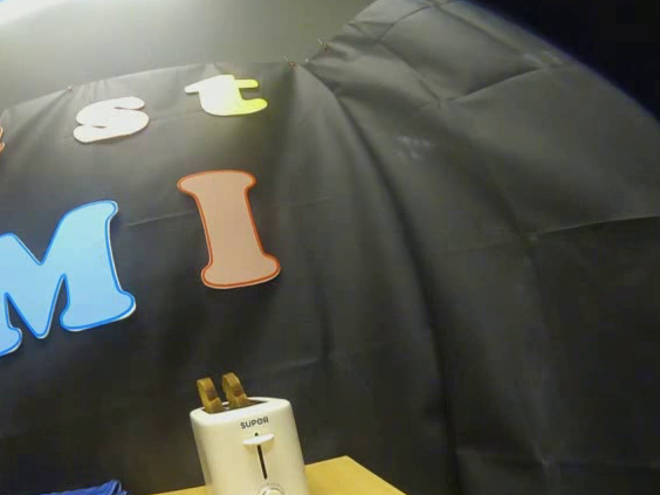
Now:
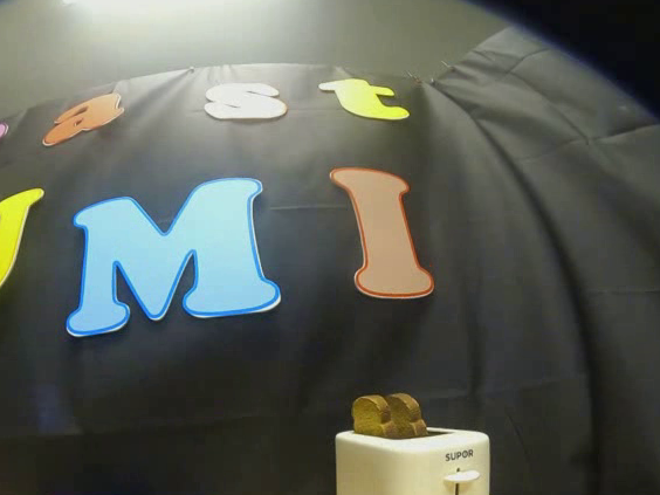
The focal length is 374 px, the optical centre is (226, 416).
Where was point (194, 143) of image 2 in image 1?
[64, 170]
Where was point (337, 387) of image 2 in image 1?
[197, 371]
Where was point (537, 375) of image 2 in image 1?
[386, 337]
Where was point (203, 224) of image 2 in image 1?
[70, 249]
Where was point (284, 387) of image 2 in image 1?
[150, 379]
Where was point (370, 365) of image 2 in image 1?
[225, 348]
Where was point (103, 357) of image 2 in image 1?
[7, 374]
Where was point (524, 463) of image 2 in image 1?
[376, 419]
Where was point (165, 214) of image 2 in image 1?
[40, 244]
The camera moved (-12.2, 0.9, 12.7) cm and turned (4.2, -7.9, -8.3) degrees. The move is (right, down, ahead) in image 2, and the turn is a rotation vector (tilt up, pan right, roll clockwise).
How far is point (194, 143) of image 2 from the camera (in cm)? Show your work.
In image 1: (64, 170)
Lens distortion: too large to triangulate
Depth ≈ 57.5 cm
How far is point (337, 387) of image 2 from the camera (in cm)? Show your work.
In image 1: (197, 371)
Lens distortion: too large to triangulate
Depth ≈ 54.5 cm
